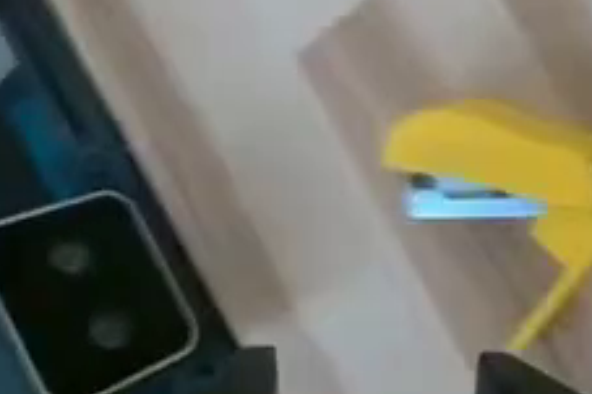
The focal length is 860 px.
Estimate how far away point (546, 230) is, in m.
0.141
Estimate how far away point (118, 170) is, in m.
0.212
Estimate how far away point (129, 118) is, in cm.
21.0
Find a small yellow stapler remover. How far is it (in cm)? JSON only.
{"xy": [496, 165], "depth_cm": 14.1}
